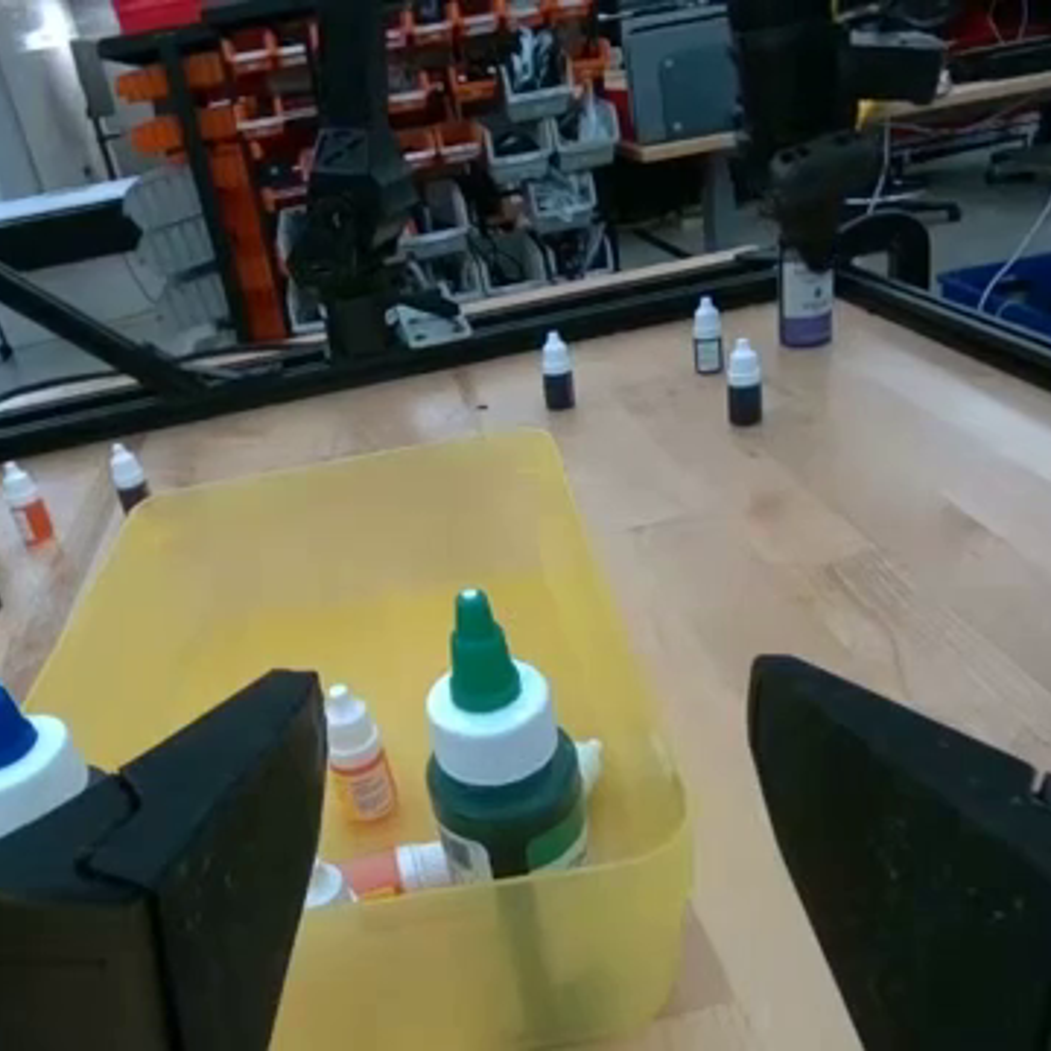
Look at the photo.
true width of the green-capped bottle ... 3 cm
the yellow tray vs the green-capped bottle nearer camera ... The green-capped bottle
